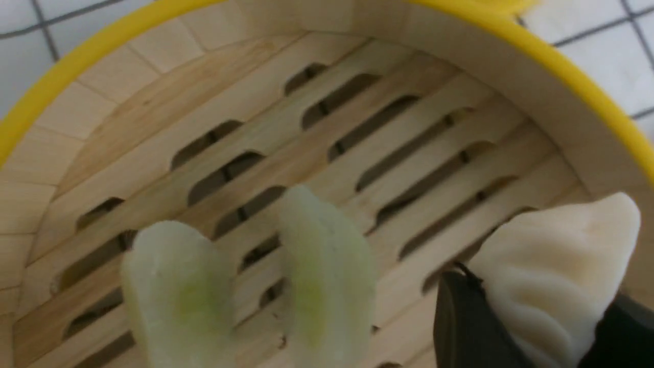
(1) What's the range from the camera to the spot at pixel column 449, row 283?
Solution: ~10.5 centimetres
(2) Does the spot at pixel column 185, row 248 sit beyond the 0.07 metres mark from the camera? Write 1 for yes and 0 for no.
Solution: 1
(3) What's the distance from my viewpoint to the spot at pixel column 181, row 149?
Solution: ~17.2 centimetres
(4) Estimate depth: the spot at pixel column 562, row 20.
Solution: ~22.3 centimetres
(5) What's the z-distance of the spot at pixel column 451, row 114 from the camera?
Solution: ~17.7 centimetres
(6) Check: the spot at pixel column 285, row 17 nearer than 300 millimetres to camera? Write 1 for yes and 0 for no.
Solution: 1
